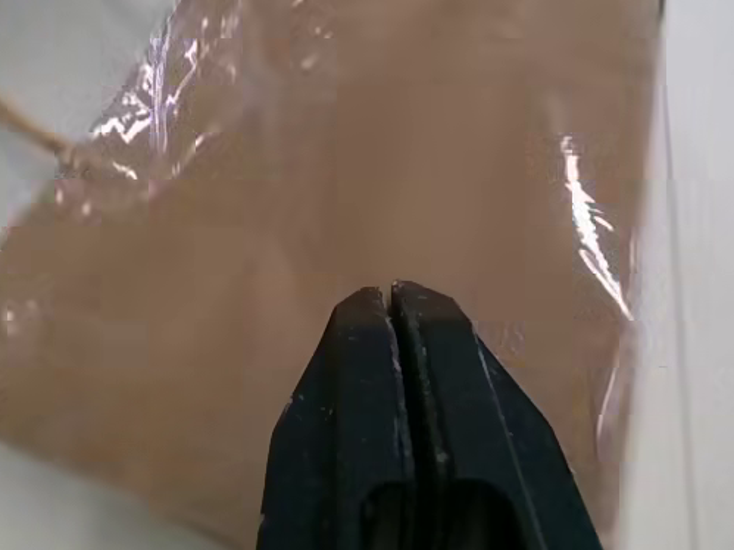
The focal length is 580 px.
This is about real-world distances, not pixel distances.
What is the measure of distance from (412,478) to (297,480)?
0.46 inches

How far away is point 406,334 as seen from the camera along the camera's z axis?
0.077m

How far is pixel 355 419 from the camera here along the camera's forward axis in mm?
63

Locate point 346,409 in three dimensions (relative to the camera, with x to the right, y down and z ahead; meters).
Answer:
(-0.002, 0.015, 0.064)

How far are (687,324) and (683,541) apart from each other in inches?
3.32

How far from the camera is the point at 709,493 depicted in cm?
23.0

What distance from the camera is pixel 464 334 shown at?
0.252ft

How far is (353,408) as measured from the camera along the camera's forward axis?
6.5 cm

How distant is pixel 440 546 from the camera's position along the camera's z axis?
0.210 feet

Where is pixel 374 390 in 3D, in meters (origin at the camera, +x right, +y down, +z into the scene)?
(0.001, 0.013, 0.067)

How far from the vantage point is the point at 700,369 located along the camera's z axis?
246 mm

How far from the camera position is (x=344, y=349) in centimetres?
7.3

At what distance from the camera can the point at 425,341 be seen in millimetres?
74

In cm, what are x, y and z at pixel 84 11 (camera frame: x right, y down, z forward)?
(-9.1, -8.5, 17.7)
